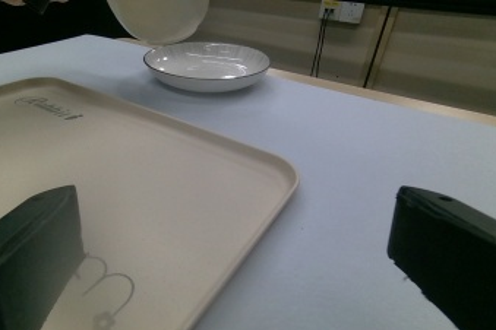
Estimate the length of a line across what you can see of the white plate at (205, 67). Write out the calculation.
True size ≈ 17.0 cm
Opposite edges: (149, 67), (268, 67)
Size in pixels = 268 - 149 = 119 px
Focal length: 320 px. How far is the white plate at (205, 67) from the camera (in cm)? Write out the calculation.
Depth = focal length · true size / size in pixels = 320 · 17.0 / 119 = 45.7 cm
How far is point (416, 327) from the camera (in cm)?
17.2
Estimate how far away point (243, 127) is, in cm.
35.1
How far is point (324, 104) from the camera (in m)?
0.403
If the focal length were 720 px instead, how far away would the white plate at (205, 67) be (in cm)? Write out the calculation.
Depth = focal length · true size / size in pixels = 720 · 17.0 / 119 = 102.9 cm
